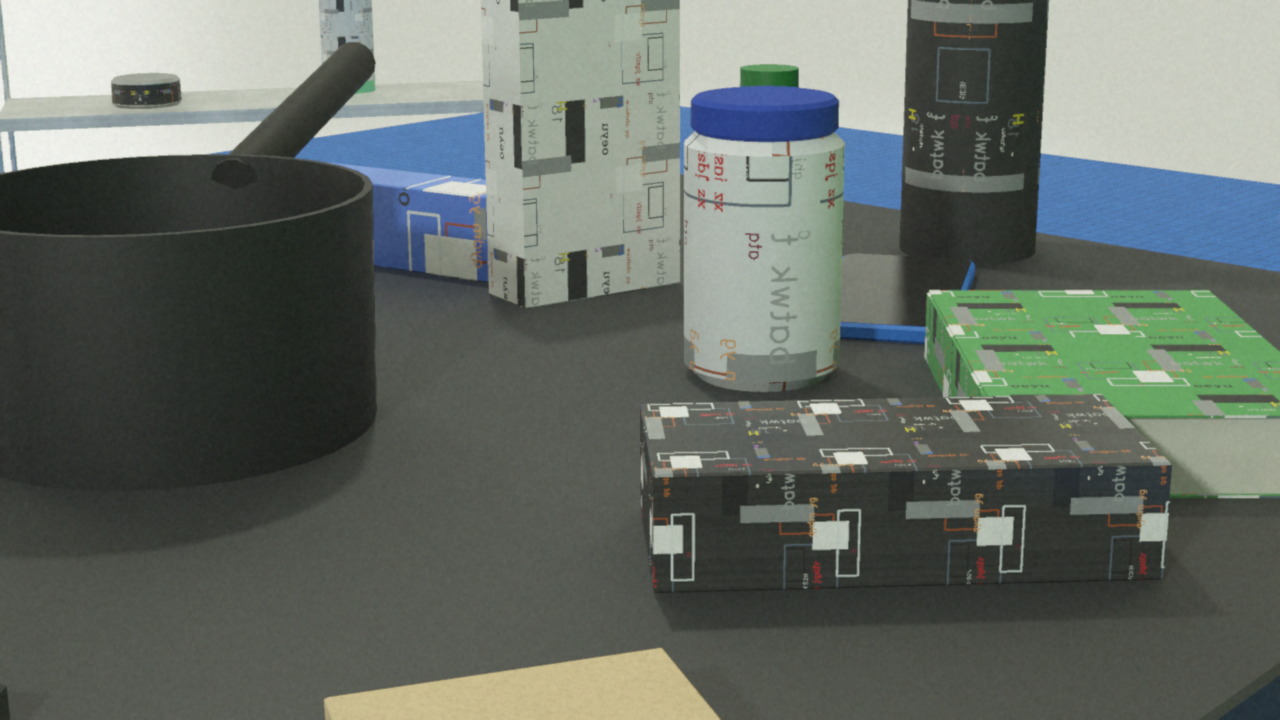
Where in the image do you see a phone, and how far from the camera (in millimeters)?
(895, 294), 920 millimeters

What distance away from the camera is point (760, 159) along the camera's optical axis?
0.759 m

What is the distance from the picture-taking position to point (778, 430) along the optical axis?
0.615 meters

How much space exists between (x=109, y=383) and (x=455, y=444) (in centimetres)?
13.5

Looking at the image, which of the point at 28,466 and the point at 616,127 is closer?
the point at 28,466

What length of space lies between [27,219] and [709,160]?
0.942ft

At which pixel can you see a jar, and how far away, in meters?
(763, 237), 0.768 meters

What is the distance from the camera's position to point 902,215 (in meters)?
1.045

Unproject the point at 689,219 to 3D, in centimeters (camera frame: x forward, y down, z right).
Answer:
(78.8, -5.9, 2.1)

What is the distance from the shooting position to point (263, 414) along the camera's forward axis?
688 mm

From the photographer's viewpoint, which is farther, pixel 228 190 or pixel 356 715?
pixel 228 190

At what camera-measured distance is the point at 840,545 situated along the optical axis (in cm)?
58.4

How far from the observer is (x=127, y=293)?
0.657m

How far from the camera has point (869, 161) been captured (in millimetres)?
5554

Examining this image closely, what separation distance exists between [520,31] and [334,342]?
0.244 m

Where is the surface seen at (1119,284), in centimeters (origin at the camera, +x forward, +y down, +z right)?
(97.2, -3.9, 25.0)

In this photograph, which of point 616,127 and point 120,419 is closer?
point 120,419

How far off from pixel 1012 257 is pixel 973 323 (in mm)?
255

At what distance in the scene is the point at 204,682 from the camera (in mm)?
527
